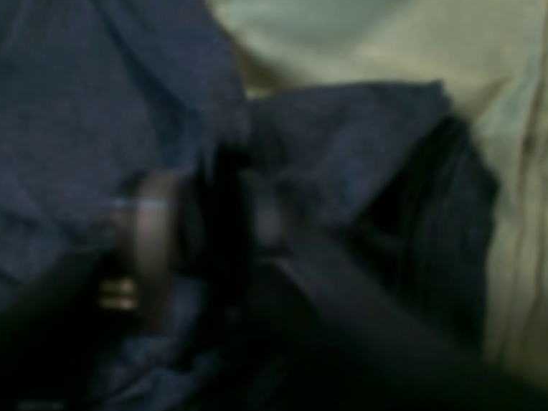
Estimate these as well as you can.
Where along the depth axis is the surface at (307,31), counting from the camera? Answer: Around 16.2 cm
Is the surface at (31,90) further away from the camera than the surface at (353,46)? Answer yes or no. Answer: No
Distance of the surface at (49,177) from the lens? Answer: Around 12.9 cm
